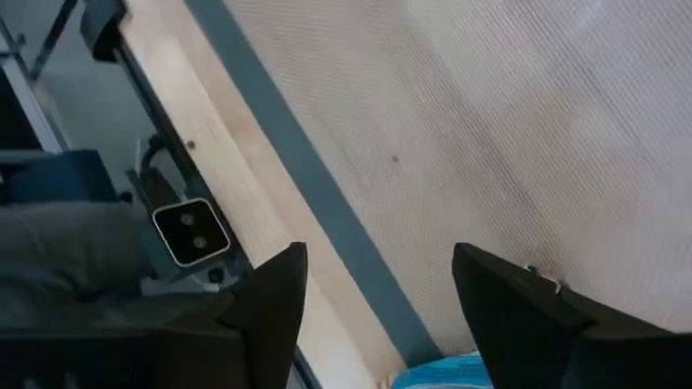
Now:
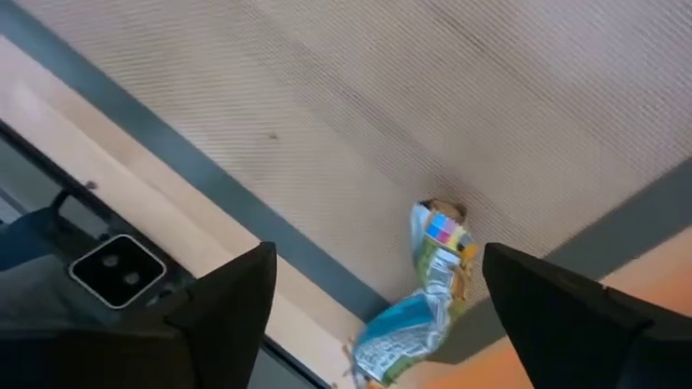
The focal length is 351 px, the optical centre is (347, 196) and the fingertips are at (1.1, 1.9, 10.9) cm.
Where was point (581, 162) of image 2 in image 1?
out of view
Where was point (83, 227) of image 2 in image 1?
[169, 180]
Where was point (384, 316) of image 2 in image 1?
[432, 365]
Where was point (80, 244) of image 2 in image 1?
[164, 195]
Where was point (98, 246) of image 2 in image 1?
[180, 203]
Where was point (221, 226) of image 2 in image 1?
[301, 222]
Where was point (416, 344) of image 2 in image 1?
out of view
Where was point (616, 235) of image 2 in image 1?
out of view
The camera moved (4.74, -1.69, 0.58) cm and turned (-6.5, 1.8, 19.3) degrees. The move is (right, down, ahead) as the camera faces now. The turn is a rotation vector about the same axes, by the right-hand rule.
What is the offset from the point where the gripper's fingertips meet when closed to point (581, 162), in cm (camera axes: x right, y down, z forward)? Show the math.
Match in image 1: out of view, so can't triangulate
Depth by eye ≈ 14.4 cm
Right of the camera = (x - centre x) · depth / focal length = (581 - 347) · 14.4 / 351 = 9.6 cm
Down from the camera = (y - centre y) · depth / focal length = (162 - 196) · 14.4 / 351 = -1.4 cm
From the fingertips = (right, down, depth) - fingertips = (9.6, -1.4, 14.4) - (1.1, 1.9, 10.9) = (8.5, -3.3, 3.5) cm
Between the fingers? no
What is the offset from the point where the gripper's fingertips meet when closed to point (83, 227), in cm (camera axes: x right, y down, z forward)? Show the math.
Match in image 1: (169, 180)
Lens distortion: small
Without the rotation = (169, 180) rotated by (6.5, -1.8, -19.3) degrees = (153, 203)
Parallax in x = 153 - 83 = 70 px
Pixels from centre = 153 - 347 = -194 px
Depth = (focal length · move right - pixels from centre · move ahead) / parallax = (351 · 4.74 - (-194) · 0.58) / 70 = (1663.74 - (-112.52)) / 70 = 1776.26 / 70 = 25.4 cm
Right of the camera ≈ -19.4 cm
Down from the camera ≈ 2.3 cm
From the fingertips = (right, down, depth) - fingertips = (-19.4, 2.3, 25.4) - (1.1, 1.9, 10.9) = (-20.5, 0.4, 14.5) cm
Between the fingers? no
